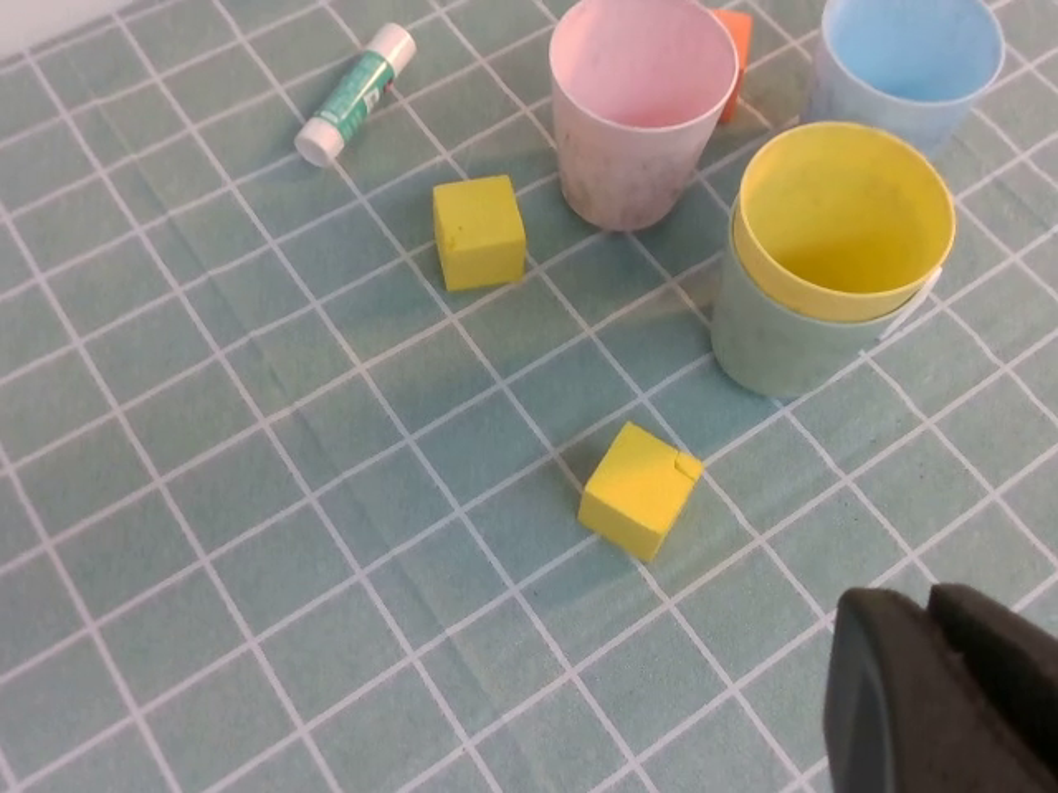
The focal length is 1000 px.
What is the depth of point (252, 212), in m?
0.47
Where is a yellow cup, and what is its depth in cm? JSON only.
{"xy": [843, 217], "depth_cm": 41.6}
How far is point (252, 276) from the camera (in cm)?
45.8
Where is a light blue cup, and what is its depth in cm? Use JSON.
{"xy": [910, 56], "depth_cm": 46.1}
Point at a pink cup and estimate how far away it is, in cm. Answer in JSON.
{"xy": [643, 103], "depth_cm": 46.5}
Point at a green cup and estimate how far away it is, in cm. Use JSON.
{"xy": [786, 339], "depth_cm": 38.2}
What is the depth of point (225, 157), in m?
0.48
